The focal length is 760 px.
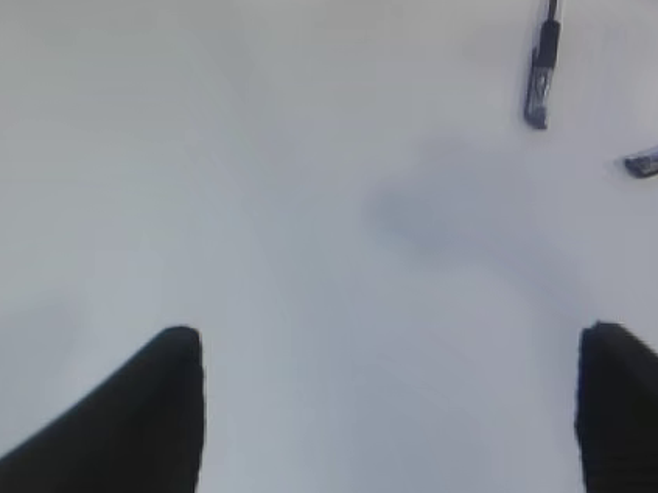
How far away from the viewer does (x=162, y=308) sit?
372 millimetres

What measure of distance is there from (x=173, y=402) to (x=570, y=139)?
0.344m

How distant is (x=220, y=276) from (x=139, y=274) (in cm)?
3.8

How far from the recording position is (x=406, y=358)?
370 mm

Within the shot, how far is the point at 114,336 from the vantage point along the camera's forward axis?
368 mm

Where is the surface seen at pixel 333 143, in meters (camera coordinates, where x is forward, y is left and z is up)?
(0.398, -0.002, 0.054)

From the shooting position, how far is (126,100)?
0.400 m

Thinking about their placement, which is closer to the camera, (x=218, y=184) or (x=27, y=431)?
(x=27, y=431)

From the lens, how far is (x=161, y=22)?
16.25 inches

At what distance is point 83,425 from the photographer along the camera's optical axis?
9.2 centimetres

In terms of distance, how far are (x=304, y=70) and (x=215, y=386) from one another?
0.169 meters

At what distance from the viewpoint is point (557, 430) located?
0.365 metres

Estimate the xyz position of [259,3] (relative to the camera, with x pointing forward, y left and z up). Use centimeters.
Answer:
(41.9, 3.9, 13.5)

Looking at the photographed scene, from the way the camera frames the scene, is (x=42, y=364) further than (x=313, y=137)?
No

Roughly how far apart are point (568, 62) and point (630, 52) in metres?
0.038

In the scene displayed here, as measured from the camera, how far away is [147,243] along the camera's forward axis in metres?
0.380

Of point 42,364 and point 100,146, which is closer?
point 42,364

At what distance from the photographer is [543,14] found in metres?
0.426

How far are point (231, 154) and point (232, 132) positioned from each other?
0.48 inches

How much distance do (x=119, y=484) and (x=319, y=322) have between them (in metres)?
0.283

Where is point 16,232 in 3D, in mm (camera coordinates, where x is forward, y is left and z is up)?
(378, 149, 7)
